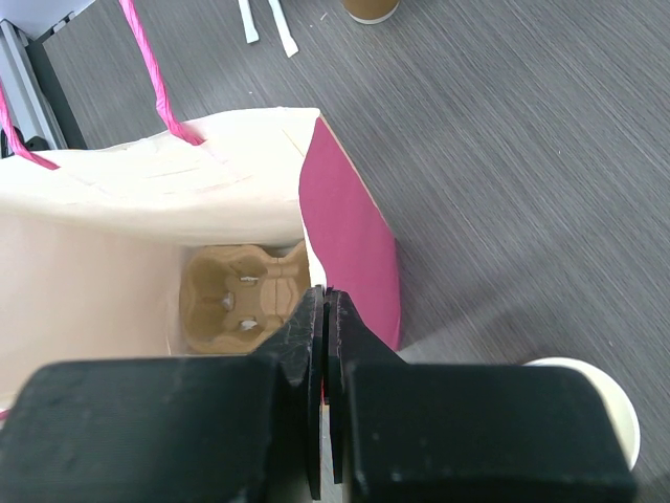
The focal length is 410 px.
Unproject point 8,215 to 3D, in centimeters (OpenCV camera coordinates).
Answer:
(-19.5, -2.1, 24.2)

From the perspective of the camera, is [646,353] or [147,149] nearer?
[147,149]

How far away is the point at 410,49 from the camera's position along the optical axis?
16.92 inches

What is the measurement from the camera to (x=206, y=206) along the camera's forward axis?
0.825 feet

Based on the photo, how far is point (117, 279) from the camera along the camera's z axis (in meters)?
0.32

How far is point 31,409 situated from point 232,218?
0.26 metres

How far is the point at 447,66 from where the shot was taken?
1.369ft

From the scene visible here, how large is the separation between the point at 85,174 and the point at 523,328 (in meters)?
0.35

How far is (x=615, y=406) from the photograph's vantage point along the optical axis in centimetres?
25.7

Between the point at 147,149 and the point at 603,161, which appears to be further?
the point at 603,161

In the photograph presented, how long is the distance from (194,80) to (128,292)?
287 millimetres

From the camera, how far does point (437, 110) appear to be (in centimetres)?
41.3

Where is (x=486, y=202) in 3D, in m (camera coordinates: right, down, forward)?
(0.142, -0.046, 0.388)

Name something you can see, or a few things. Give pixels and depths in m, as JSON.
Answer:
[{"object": "lid", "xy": [621, 412], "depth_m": 0.256}, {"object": "cardboard cup carrier", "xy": [243, 293], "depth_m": 0.406}]

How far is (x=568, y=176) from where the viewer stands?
0.37 m

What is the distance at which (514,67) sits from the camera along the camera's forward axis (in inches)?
15.77

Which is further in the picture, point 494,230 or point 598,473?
point 494,230

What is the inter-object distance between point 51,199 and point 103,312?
11.3 centimetres
